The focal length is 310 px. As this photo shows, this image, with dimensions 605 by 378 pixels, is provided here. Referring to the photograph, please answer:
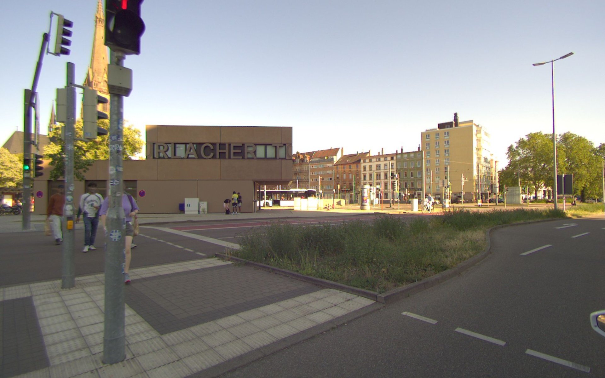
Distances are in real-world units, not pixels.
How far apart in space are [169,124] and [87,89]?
24.0m

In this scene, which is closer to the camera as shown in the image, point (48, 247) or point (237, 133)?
point (48, 247)

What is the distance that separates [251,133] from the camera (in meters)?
27.9

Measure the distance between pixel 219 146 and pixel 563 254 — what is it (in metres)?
25.1

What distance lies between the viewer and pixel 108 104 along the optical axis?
109 inches

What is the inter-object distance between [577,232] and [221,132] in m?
24.8

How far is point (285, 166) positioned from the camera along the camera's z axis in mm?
28105

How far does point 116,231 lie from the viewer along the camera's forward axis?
2.79m

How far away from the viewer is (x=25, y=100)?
42.3 ft

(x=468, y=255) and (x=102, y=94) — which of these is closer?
(x=102, y=94)

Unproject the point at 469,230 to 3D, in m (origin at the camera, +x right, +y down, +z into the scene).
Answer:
(5.83, 1.35, 10.99)

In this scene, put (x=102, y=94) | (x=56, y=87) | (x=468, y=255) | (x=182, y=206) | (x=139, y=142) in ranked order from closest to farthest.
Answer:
(x=102, y=94) → (x=56, y=87) → (x=468, y=255) → (x=182, y=206) → (x=139, y=142)

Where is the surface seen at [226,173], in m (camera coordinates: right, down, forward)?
(-7.01, -1.50, 27.66)

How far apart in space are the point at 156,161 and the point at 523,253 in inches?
1066

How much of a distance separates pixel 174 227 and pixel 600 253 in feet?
47.4

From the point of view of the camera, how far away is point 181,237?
1041 cm

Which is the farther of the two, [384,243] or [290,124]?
[290,124]

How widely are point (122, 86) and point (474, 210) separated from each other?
1801cm

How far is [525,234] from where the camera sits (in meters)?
11.9

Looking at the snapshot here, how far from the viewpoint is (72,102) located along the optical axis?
5.26 meters

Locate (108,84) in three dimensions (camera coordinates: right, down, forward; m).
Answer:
(-1.68, -0.88, 2.66)

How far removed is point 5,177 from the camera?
7857 cm

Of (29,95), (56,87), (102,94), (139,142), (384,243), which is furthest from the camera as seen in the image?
(139,142)
